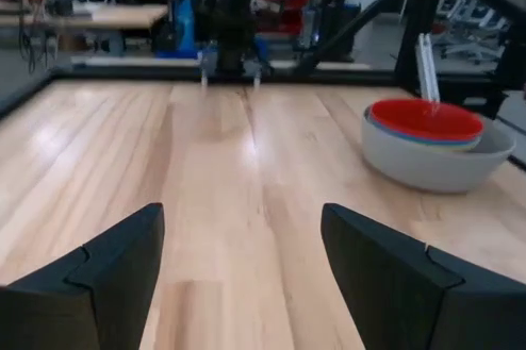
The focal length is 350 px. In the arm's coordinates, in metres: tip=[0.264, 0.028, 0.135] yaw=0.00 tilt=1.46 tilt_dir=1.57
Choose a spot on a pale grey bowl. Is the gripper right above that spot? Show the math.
Pale grey bowl: pixel (433, 164)
Spot straight below the gripper: below the image
Offset right in the image ≈ 0.223 m
Offset up in the image ≈ 0.234 m
Image right, in the arm's axes = (cos(yaw), sin(yaw)) = (cos(0.00), sin(0.00)) = (1.000, 0.000)
Image up, in the arm's axes = (-sin(yaw), cos(yaw)) = (0.000, 1.000)
Move = offset right · image right + offset up · image up = 0.223 · (1.000, 0.000) + 0.234 · (0.000, 1.000) = (0.223, 0.234) m
Goal = tip + move = (0.264, 0.028) + (0.223, 0.234) = (0.487, 0.262) m
Length of the move = √(0.223² + 0.234²) = 0.323 m
Lined up (within 0.02 m)? 0.323 ≥ 0.02, so no
